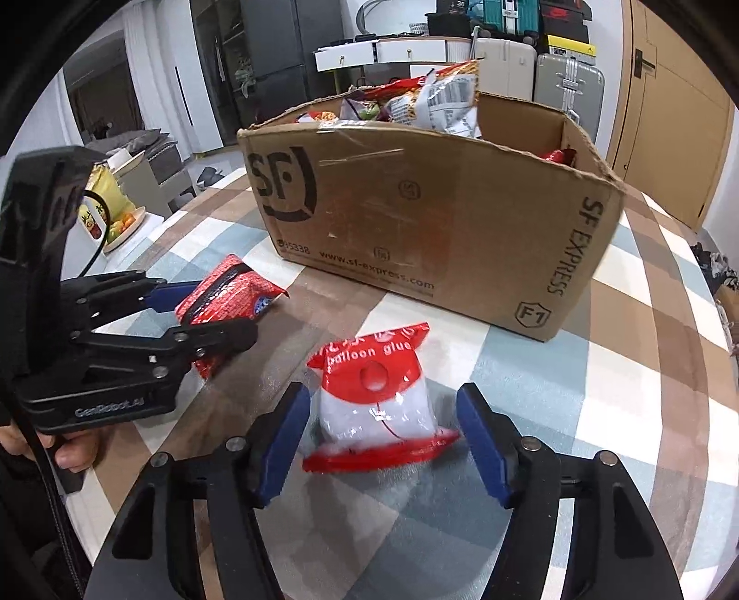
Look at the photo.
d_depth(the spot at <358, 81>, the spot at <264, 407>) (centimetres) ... 145.4
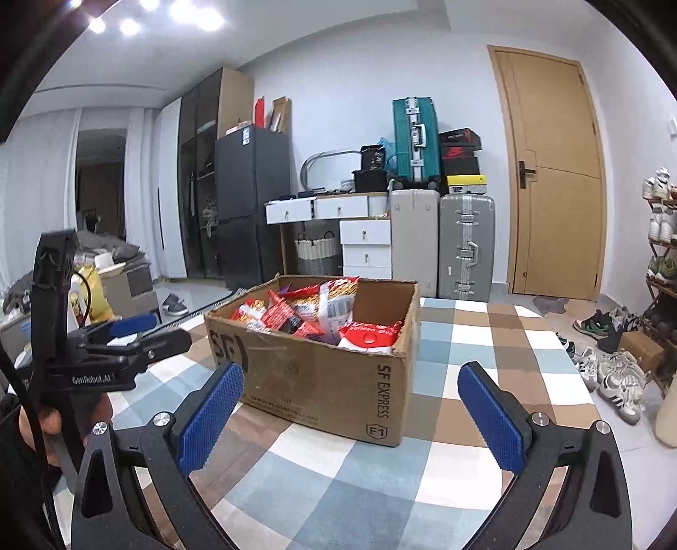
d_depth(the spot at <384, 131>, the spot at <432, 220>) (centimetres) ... 35.2
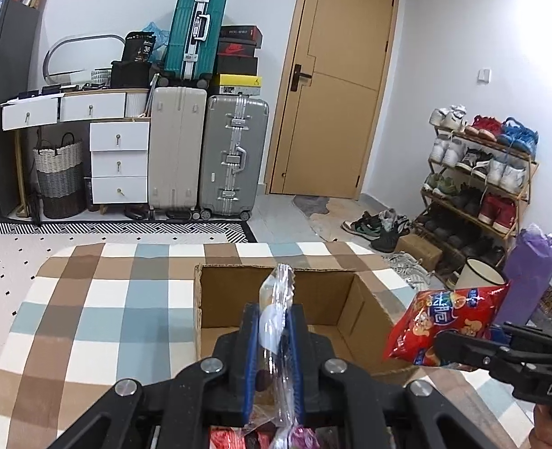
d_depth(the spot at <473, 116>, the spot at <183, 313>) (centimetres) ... 138.0
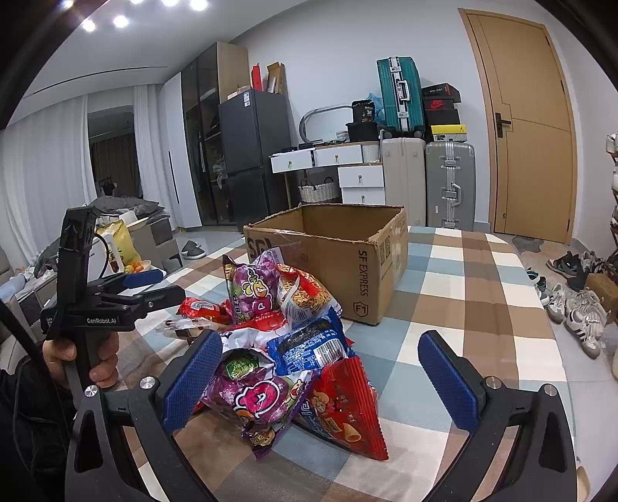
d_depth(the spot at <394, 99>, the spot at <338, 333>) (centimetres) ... 130.1
